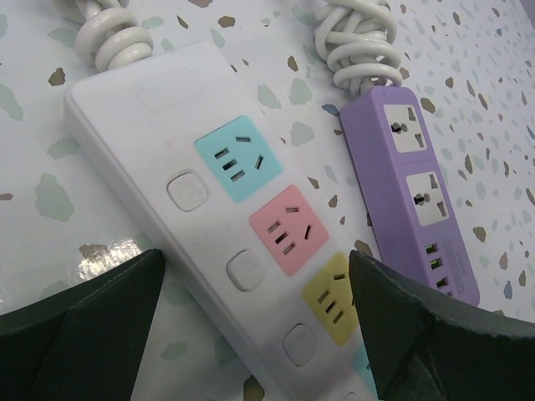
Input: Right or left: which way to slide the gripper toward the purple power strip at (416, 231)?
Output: Right
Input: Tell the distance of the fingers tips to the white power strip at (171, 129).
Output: 6.6 centimetres
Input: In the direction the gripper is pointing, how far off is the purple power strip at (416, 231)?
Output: 3.9 centimetres
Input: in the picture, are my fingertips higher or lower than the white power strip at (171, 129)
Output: Lower
